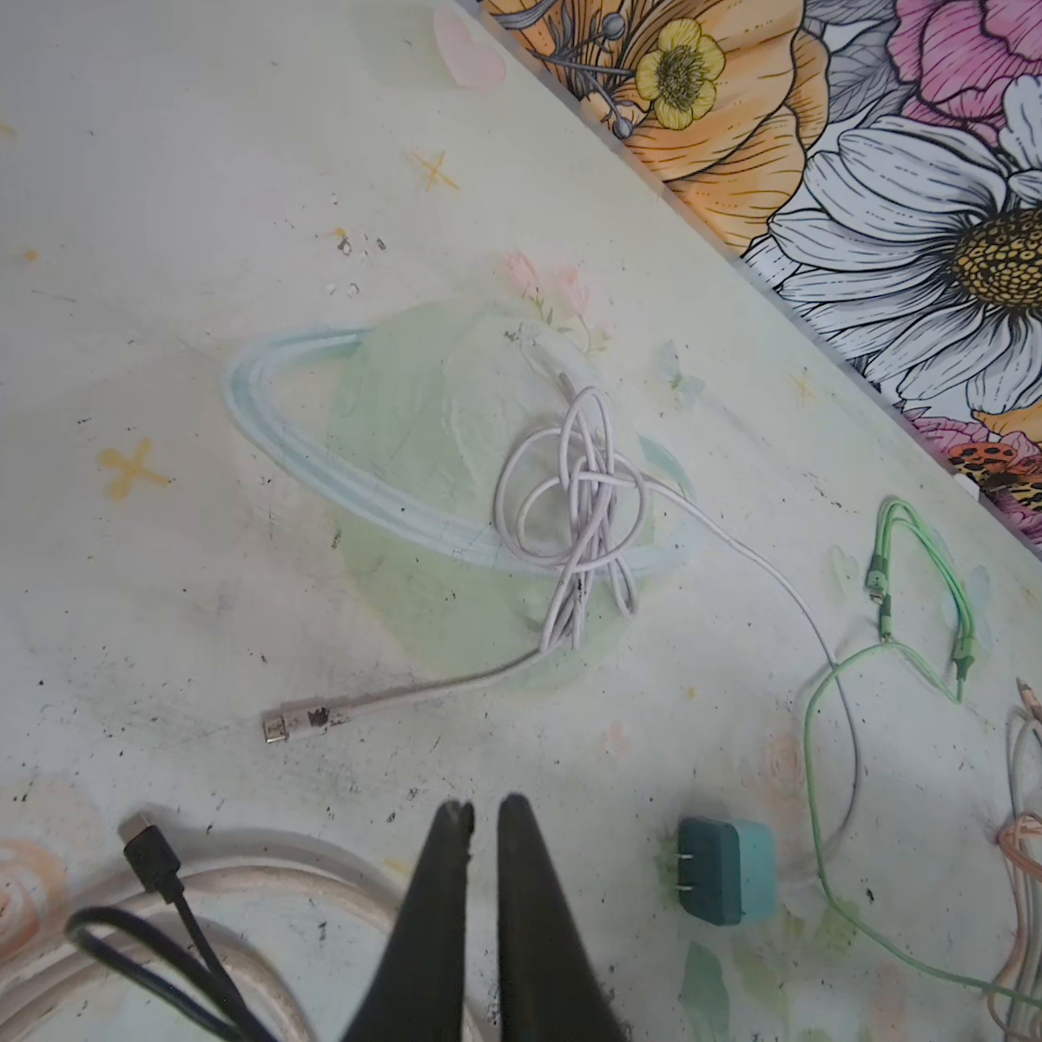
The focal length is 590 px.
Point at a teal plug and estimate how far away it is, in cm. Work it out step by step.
Pixel: (724, 880)
Opposite edges: (678, 871), (774, 871)
Size in the image = 774 - 678 = 96 px
Actual size ≈ 4.9 cm
Distance = focal length · actual size / size in the image = 590 · 4.9 / 96 = 30.1 cm
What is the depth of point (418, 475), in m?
0.276
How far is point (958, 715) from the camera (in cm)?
47.6
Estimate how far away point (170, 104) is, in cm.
25.6
